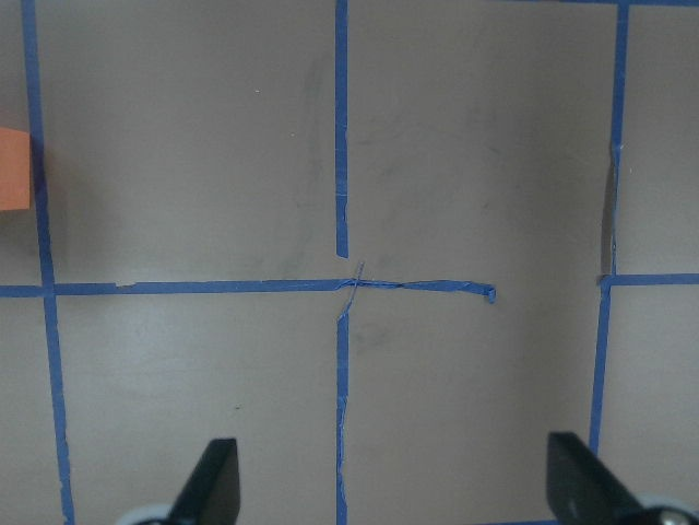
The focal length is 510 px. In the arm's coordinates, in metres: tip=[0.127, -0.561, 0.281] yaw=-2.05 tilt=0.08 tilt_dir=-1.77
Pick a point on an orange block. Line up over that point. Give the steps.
Orange block: pixel (13, 141)
Where the gripper would land: (342, 305)
Gap right in the image ~ -0.247 m
Gap up in the image ~ 0.137 m
Image right, in the arm's axes = (cos(yaw), sin(yaw)) = (cos(-2.05), sin(-2.05)) = (-0.461, -0.887)
Image up, in the arm's axes = (-sin(yaw), cos(yaw)) = (0.887, -0.461)
Move = gap right * image right + gap up * image up = -0.247 * (-0.461, -0.887) + 0.137 * (0.887, -0.461) = (0.235, 0.156) m
New position = tip + move = (0.127, -0.561) + (0.235, 0.156) = (0.362, -0.405) m
Length of the move = sqrt(0.235**2 + 0.156**2) = 0.282 m
Lined up already (within 0.02 m)? 0.282 >= 0.02, so no
